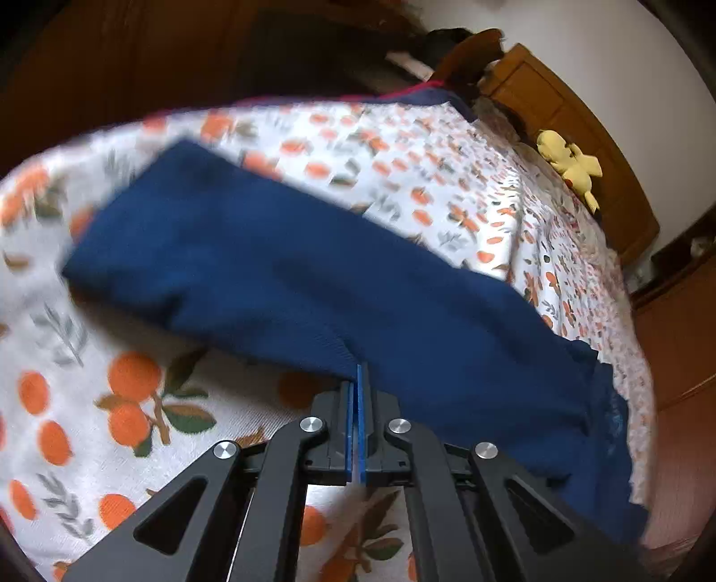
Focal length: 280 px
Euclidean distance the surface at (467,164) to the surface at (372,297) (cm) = 43.3
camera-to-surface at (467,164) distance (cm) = 44.4
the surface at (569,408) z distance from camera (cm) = 18.5
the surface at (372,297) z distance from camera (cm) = 15.9
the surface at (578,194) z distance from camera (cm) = 100.3
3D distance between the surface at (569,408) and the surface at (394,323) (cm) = 19.9
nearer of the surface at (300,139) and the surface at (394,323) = surface at (394,323)
